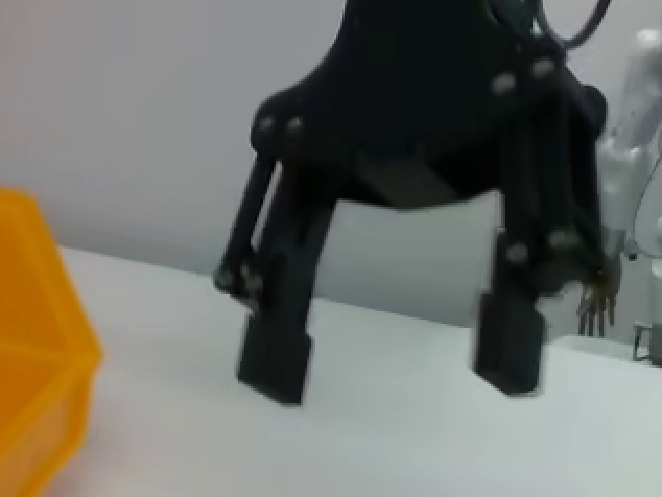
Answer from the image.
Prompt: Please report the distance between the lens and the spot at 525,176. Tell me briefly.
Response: The spot at 525,176 is at a depth of 34.3 centimetres.

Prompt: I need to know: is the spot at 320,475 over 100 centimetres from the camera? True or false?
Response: False

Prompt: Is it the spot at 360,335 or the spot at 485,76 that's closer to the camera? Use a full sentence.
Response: Comparing the spot at 360,335 and the spot at 485,76, the smaller distance from the camera belongs to the spot at 485,76.

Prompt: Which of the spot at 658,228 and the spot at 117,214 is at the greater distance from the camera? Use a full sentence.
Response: Of the spot at 658,228 and the spot at 117,214, the one sitting further away is the spot at 658,228.

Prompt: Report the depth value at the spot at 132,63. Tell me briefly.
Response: The scene depth at the spot at 132,63 is 83.4 centimetres.

